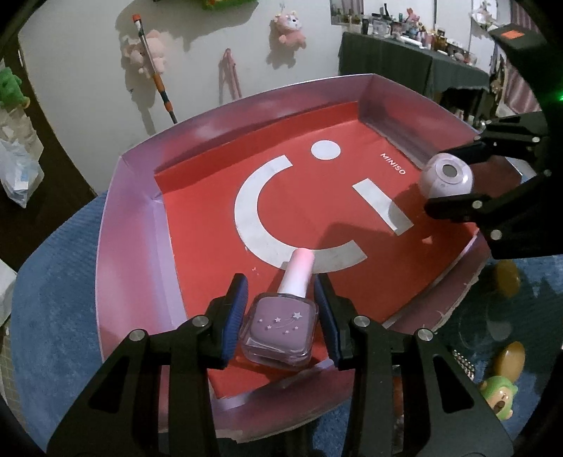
Q1. Compute the depth of the point at <357, 68> in camera coordinates. I need it in metres. Round it.
A1. 1.06

Q2. Say the depth of the point at <147, 259>. I need it in metres. Round it.
A2. 0.15

Q3. Estimate how far from the lens the point at <201, 236> is. I need it in metres. Round it.
A3. 0.18

Q4. Is the point at <354, 280> located more distant from the camera compared to the point at <240, 378>? Return a boolean.
A4. True

Q5. How far away from the viewer does the point at <197, 330> sit in metres? Round it.
A5. 0.07

